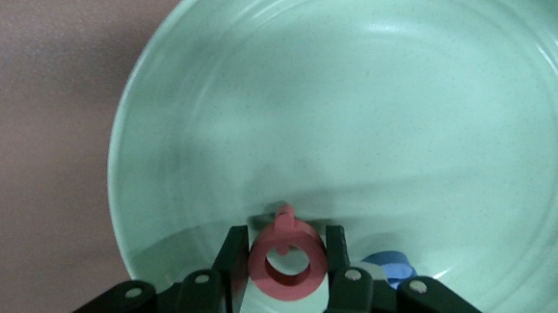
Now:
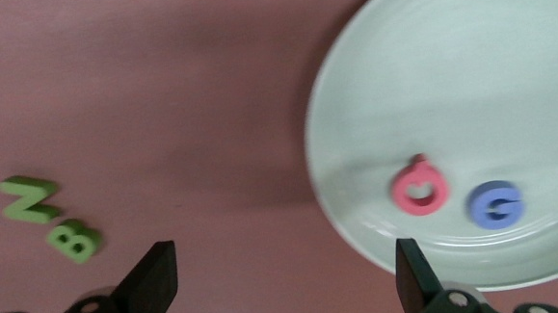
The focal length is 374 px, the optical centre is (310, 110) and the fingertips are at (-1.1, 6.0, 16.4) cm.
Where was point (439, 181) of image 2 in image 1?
[310, 248]
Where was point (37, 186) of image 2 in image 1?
out of view
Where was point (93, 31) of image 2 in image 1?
out of view
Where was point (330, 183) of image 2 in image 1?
[148, 256]
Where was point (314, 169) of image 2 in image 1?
[122, 239]
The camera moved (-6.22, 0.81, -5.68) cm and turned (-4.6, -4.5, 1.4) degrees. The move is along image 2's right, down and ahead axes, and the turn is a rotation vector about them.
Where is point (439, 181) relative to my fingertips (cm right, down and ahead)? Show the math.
Match in image 1: (310, 248)
Lens distortion: small
With the camera's turn undone = (310, 248) rotated by (4.6, 4.5, -1.4) degrees = (342, 215)
Shift in x = 342 - 439 = -97 px
Pixels from centre = 342 - 310 = 32 px
Depth = (focal length * move right - pixels from centre * move ahead) / shift = (374 * (-6.22) - 32 * (-5.68)) / (-97) = (-2326.28 - (-181.76)) / (-97) = -2144.52 / (-97) = 22.1 cm
Right of the camera = (x - centre x) * depth / focal length = (439 - 310) * 22.1 / 374 = 7.6 cm
Down from the camera = (y - centre y) * depth / focal length = (181 - 110) * 22.1 / 374 = 4.2 cm
From the fingertips = (right, down, depth) - fingertips = (7.6, 4.2, 22.1) - (-1.1, 6.0, 16.4) = (8.7, -1.8, 5.7) cm
Between the fingers? no
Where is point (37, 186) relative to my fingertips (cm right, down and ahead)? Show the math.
Match in image 1: out of view, so can't triangulate
Depth by eye ≈ 24.6 cm
Right of the camera ≈ -18.2 cm
Down from the camera ≈ 5.1 cm
From the fingertips = (right, down, depth) - fingertips = (-18.2, 5.1, 24.6) - (-1.1, 6.0, 16.4) = (-17.1, -0.9, 8.2) cm
Between the fingers? no
